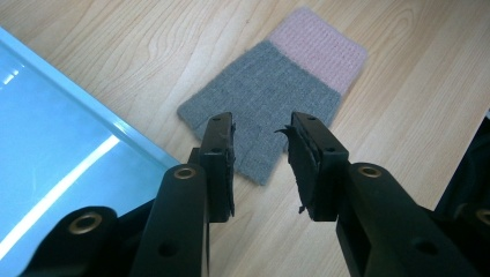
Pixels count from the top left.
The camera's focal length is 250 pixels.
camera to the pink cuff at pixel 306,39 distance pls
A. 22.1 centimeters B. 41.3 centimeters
A
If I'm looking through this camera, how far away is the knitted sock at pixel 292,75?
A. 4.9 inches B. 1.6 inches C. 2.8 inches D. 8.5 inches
D
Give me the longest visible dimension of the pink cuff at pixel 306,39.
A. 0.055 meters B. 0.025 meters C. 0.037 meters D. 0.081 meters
D
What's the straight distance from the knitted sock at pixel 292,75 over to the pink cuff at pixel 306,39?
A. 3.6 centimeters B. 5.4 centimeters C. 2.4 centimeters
A
